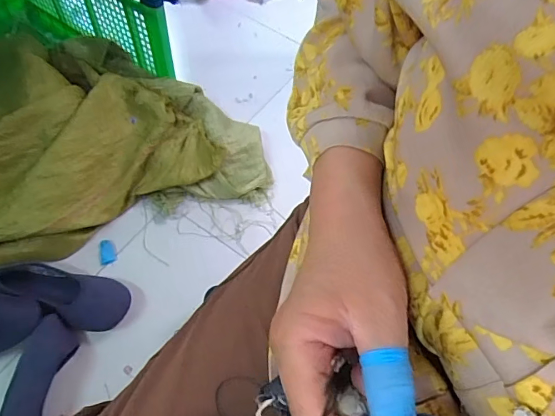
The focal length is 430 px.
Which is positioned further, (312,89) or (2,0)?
(2,0)

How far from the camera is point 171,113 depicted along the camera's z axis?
0.949 m

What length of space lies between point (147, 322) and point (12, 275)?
0.257m

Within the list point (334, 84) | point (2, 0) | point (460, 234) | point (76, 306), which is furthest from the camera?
point (2, 0)

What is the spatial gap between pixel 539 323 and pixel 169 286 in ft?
2.483

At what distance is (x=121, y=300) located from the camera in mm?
787

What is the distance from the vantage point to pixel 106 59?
0.986 metres

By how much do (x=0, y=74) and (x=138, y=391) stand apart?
118.2 centimetres

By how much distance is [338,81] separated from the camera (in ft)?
0.988

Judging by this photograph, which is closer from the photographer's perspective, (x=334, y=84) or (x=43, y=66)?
(x=334, y=84)

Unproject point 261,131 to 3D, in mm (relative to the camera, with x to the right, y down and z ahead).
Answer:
(-39, -180, 1011)

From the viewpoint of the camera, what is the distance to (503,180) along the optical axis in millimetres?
170

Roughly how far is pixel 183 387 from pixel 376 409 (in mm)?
163

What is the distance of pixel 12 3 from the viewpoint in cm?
109.5

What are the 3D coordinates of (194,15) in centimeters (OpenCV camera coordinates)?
(-23.3, -53.9, 119.9)

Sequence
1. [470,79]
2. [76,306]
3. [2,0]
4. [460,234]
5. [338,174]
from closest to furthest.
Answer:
[470,79]
[460,234]
[338,174]
[76,306]
[2,0]

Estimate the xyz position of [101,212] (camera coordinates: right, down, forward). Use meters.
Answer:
(-0.357, 0.010, 0.865)

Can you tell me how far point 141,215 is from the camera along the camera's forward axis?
908 mm

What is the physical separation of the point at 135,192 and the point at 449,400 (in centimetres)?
79.9

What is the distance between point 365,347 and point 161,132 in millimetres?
813

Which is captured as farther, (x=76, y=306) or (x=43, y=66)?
(x=43, y=66)

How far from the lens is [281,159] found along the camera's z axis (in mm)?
990

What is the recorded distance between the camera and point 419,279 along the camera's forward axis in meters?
0.234
